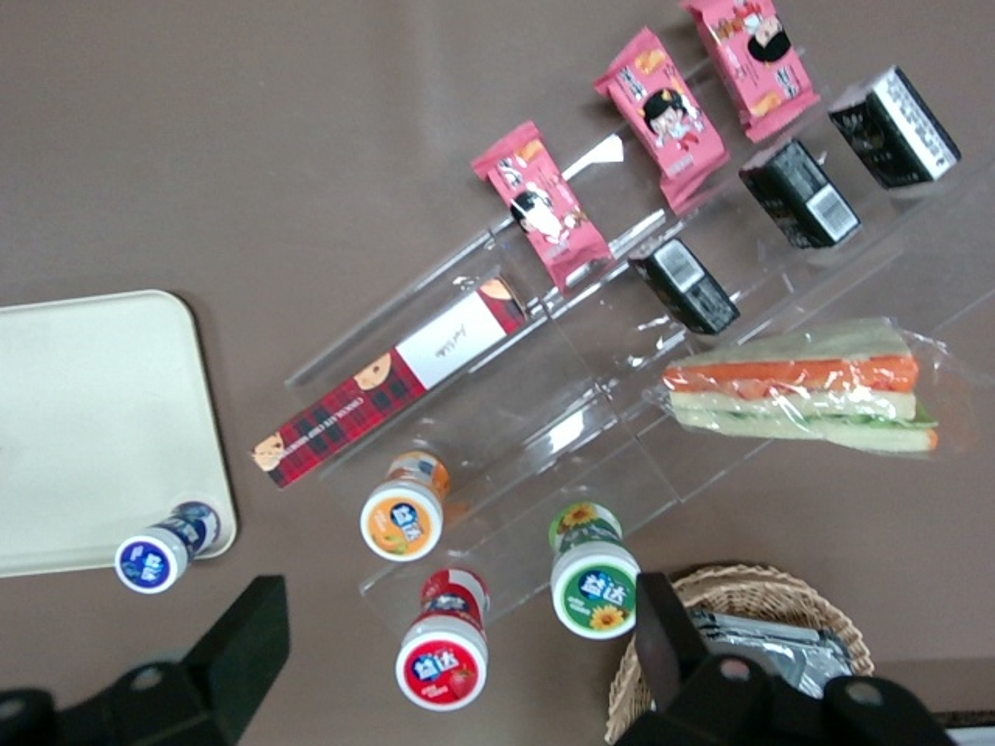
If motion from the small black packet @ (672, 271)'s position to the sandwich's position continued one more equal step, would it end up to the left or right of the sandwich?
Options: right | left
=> right
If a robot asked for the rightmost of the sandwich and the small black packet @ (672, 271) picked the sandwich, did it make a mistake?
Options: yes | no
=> no
